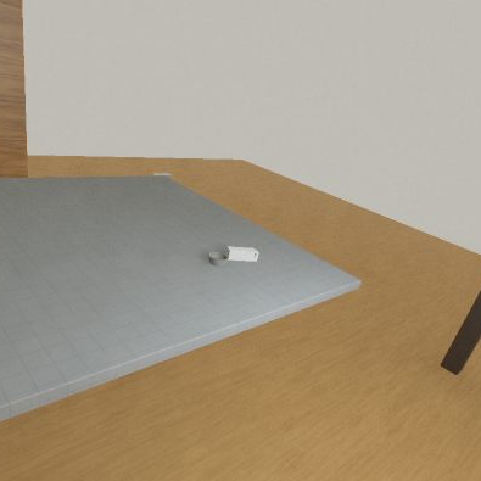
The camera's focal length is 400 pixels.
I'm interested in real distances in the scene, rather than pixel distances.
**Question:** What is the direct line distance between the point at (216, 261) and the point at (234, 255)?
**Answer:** 8.1 centimetres

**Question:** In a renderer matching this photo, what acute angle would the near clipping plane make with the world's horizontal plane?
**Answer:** 69°

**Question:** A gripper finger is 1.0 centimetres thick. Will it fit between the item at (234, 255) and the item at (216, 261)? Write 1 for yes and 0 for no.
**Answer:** 1

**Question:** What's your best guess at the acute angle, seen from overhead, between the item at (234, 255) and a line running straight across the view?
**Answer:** 18°

